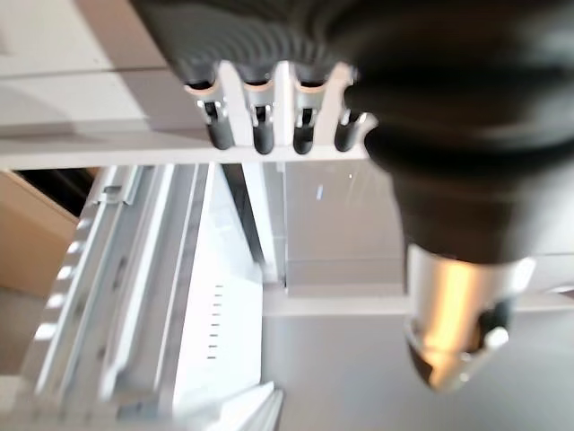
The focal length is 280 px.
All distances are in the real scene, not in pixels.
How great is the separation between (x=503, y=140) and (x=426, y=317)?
0.174ft

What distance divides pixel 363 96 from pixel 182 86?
0.811 feet

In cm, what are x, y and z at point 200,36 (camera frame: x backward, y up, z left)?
(-7.6, 5.2, 2.5)

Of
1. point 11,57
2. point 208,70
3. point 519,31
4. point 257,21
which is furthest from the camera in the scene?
point 11,57

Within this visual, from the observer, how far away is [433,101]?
5.1cm

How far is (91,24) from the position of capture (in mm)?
221

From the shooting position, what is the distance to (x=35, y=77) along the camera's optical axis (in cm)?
25.0

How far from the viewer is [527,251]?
63 mm

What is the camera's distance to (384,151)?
65mm

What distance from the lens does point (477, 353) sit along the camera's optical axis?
0.08 metres

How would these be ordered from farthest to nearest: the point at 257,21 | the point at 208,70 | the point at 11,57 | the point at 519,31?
the point at 11,57 > the point at 208,70 > the point at 257,21 > the point at 519,31

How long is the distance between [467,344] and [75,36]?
33.2 cm

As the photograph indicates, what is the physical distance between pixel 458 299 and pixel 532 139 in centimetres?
4.1

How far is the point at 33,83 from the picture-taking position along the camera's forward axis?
253mm

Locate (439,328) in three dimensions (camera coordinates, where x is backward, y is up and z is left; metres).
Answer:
(-0.082, -0.028, -0.042)

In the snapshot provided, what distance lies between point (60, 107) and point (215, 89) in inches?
9.70

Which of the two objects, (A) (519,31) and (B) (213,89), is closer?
(A) (519,31)

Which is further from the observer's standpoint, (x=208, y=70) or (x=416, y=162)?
(x=208, y=70)

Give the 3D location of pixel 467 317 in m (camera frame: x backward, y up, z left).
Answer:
(-0.076, -0.023, -0.047)

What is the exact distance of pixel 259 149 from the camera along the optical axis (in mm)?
182

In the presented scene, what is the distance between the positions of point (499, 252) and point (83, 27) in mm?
314

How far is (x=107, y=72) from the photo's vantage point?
0.815 feet

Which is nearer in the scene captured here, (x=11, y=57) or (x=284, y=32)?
(x=284, y=32)
